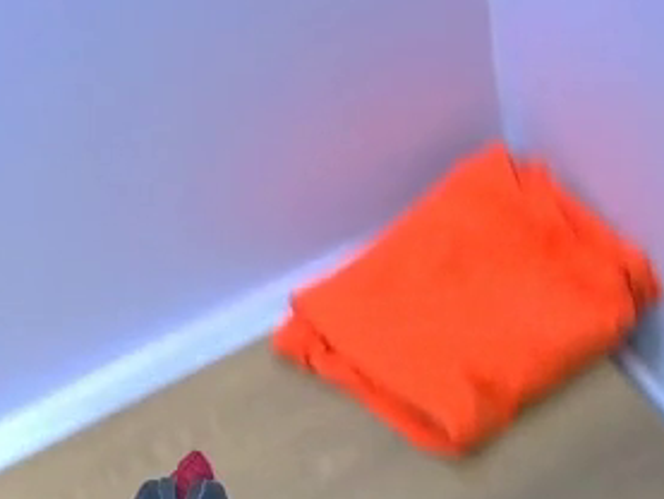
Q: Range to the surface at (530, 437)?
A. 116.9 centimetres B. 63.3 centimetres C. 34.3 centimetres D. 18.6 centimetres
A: B
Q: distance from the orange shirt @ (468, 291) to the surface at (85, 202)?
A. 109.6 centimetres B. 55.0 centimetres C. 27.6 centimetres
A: C
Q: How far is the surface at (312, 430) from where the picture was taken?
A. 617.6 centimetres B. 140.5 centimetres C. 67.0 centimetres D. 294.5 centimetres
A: C
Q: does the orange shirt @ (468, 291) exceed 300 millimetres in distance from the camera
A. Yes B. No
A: A
